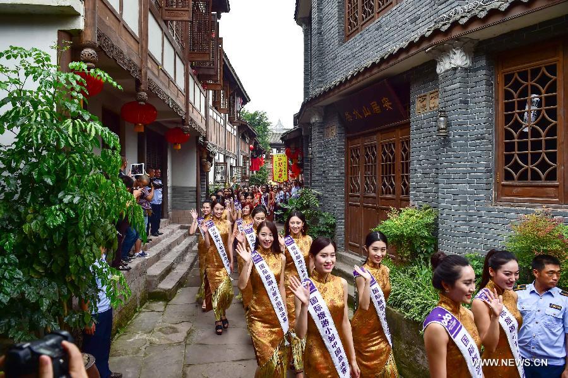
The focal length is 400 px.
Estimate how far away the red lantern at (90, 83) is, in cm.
448.0
